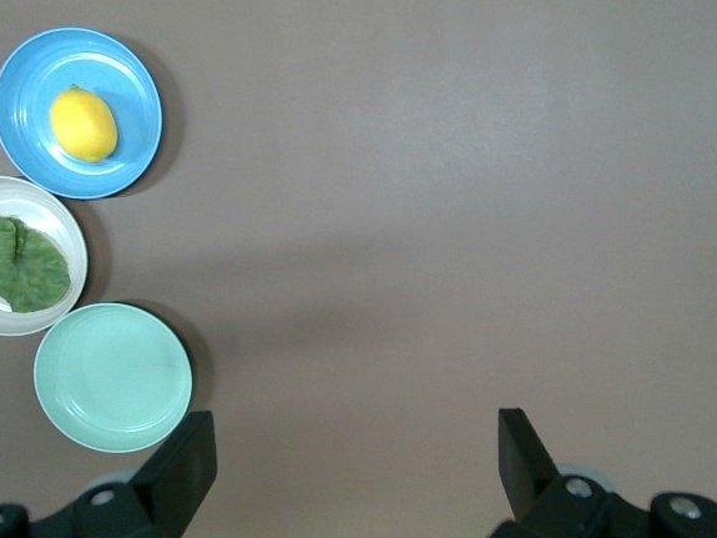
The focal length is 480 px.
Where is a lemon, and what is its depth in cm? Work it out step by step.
Pixel: (84, 125)
Edges: (59, 141), (108, 109)
Size in the image = sqrt((108 - 59)^2 + (141 - 109)^2) = 59 px
Actual size: about 6.3 cm
Depth = focal length * actual size / size in the image = 480 * 6.3 / 59 = 51.3 cm
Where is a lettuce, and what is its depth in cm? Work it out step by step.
Pixel: (26, 262)
Edges: (29, 226), (29, 312)
Size in the image = 312 - 226 = 86 px
Actual size: about 11.0 cm
Depth = focal length * actual size / size in the image = 480 * 11.0 / 86 = 61.4 cm
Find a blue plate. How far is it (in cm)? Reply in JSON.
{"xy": [131, 81], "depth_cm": 57.7}
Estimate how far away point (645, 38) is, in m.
0.59
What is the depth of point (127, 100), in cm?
58.1
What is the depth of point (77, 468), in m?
0.65
